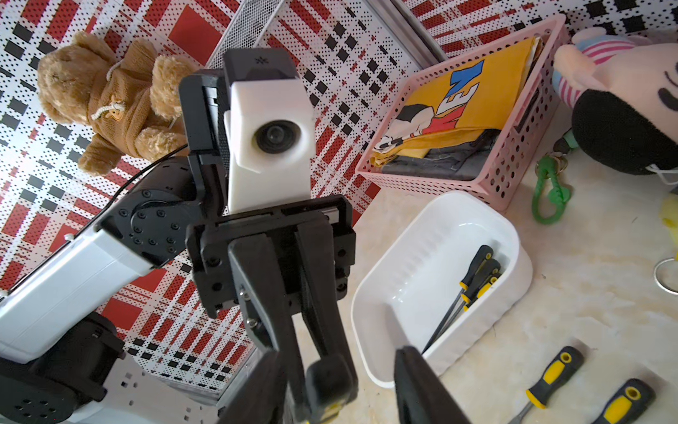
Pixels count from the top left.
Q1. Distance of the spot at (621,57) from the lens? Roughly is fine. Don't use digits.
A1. twenty-five centimetres

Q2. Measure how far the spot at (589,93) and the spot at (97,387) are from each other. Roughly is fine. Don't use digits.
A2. fifty-nine centimetres

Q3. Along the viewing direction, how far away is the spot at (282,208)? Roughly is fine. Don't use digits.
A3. seventeen centimetres

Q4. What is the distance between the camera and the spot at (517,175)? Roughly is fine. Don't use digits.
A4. thirty-nine centimetres

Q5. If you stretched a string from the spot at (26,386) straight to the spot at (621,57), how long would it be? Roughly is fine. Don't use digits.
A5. sixty-two centimetres

